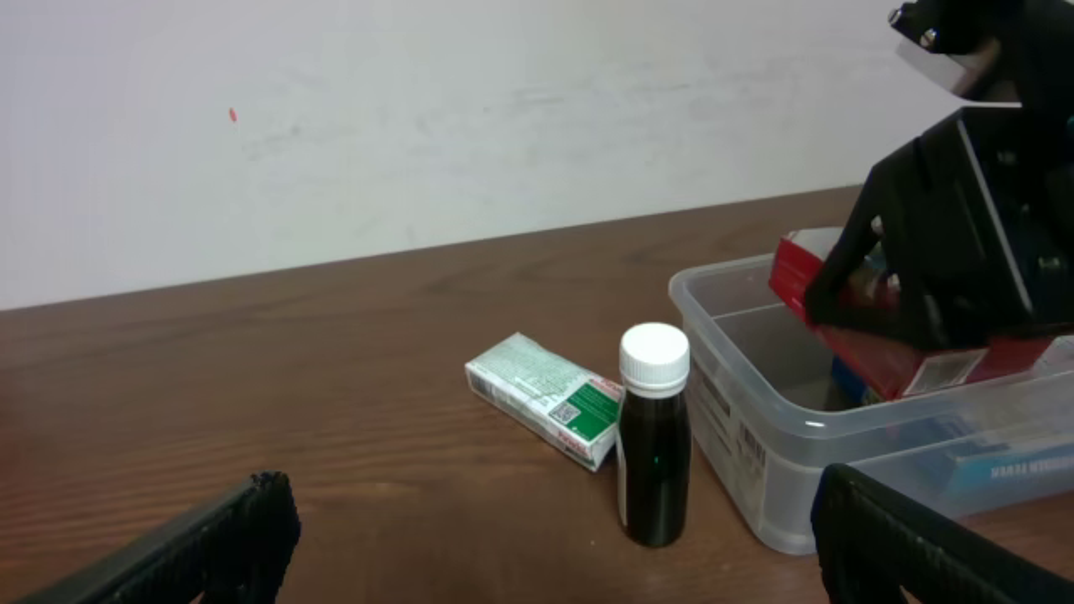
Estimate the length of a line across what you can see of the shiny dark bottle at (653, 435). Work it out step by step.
Real size: about 3.2 cm
Edges: (618, 435), (690, 435)
Size in pixels = 690 - 618 = 72 px
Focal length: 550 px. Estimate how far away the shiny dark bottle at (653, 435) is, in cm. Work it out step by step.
Depth = focal length * real size / size in pixels = 550 * 3.2 / 72 = 24.4 cm
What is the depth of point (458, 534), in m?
0.289
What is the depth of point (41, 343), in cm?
52.1
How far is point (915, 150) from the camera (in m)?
0.170
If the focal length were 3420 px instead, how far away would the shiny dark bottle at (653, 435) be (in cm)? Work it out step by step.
Depth = focal length * real size / size in pixels = 3420 * 3.2 / 72 = 152.0 cm
